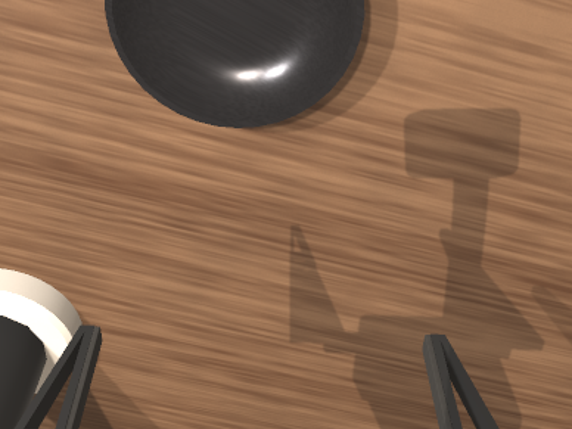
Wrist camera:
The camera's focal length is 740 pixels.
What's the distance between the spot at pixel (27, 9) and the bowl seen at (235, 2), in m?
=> roughly 0.094 metres
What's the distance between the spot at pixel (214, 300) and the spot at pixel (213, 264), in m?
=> roughly 0.027 metres
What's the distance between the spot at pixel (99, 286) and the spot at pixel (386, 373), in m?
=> roughly 0.184 metres
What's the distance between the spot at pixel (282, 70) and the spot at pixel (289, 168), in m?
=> roughly 0.059 metres
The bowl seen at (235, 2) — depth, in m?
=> roughly 0.315 metres
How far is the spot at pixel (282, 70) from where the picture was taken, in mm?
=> roughly 330 millimetres
